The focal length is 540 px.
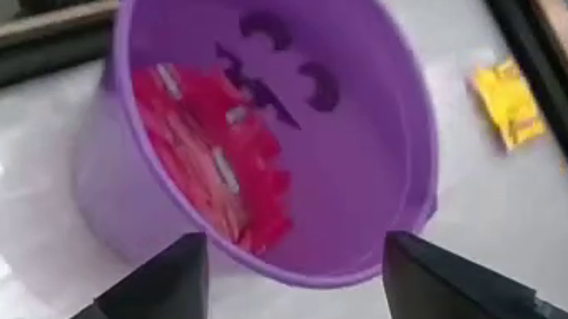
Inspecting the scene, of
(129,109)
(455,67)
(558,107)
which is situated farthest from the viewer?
(558,107)

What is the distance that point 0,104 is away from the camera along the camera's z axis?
248 mm

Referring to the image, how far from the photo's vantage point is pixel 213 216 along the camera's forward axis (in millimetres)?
264

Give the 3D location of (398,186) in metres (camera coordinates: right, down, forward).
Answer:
(0.050, 0.012, 0.246)

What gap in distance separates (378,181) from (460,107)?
0.248 metres

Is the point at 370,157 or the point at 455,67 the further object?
the point at 455,67

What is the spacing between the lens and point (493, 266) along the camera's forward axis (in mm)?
438

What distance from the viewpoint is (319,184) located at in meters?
0.284

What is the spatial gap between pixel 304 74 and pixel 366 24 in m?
0.045

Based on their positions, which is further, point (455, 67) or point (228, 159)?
point (455, 67)

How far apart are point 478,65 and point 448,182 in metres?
0.137

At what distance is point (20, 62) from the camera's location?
0.249 metres

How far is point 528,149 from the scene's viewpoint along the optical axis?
1.701ft

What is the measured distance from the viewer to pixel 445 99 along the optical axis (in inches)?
18.32

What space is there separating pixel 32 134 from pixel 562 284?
0.449 meters

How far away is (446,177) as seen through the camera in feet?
1.428

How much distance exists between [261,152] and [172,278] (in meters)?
0.225

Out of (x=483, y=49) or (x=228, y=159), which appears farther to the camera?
(x=483, y=49)

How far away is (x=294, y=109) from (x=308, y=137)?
17mm

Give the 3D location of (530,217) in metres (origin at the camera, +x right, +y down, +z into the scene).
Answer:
(0.214, 0.051, 0.488)

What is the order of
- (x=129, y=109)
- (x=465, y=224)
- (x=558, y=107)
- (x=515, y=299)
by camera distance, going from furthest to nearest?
(x=558, y=107) → (x=465, y=224) → (x=129, y=109) → (x=515, y=299)

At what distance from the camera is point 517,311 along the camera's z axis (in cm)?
7.2

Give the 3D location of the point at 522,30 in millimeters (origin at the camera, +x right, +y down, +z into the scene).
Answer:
(234, -127, 553)
